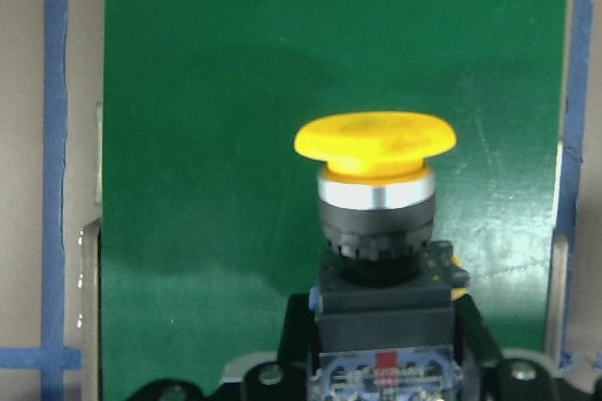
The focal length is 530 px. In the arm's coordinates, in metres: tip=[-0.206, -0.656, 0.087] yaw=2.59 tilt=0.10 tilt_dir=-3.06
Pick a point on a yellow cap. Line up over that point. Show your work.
Yellow cap: at (375, 140)
Going straight down, the gripper lands at: (378, 327)
Offset right in the picture ≈ -0.006 m
Offset up in the picture ≈ 0.059 m
Picture right, in the arm's axes = (cos(yaw), sin(yaw)) = (cos(2.59), sin(2.59)) = (-0.852, 0.524)
Picture up, in the arm's axes = (-sin(yaw), cos(yaw)) = (-0.524, -0.852)
Move = offset right × picture right + offset up × picture up = -0.006 × (-0.852, 0.524) + 0.059 × (-0.524, -0.852) = (-0.026, -0.053) m
New position = tip + move = (-0.206, -0.656) + (-0.026, -0.053) = (-0.232, -0.709) m
Distance to move = √((-0.026)² + (-0.053)²) = 0.059 m
Lined up before moving (within 0.02 m)? 0.059 ≥ 0.02, so no
